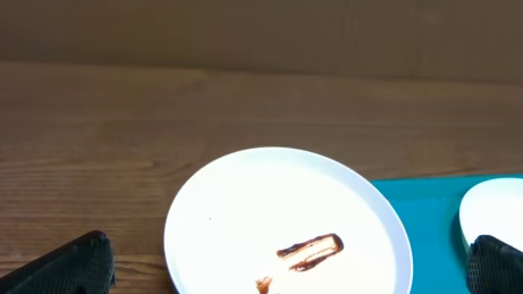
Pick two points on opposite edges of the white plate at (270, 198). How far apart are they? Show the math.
Real size ≈ 18.1 cm
Edges: (165, 236), (406, 236)
Size in pixels = 406 - 165 = 241 px
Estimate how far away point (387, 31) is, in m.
0.601
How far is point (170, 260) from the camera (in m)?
0.234
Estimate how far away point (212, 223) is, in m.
0.287
